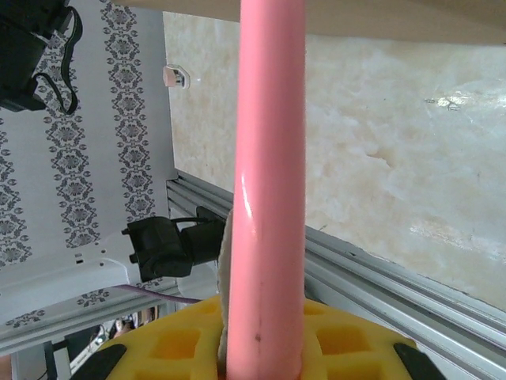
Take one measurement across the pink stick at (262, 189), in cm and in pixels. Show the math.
Actual size ≈ 1.3 cm
Edges: (235, 188), (304, 191)
Apparent size = √((304 − 235)² + (191 − 188)²) = 69 px
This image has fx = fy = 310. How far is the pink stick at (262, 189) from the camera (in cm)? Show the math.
Depth = focal length × actual size ÷ apparent size = 310 × 1.3 ÷ 69 = 5.8 cm
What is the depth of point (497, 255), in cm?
18.8
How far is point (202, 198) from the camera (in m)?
0.607
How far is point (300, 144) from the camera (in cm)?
5.8
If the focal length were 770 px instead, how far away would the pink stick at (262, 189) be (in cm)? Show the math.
Depth = focal length × actual size ÷ apparent size = 770 × 1.3 ÷ 69 = 14.5 cm
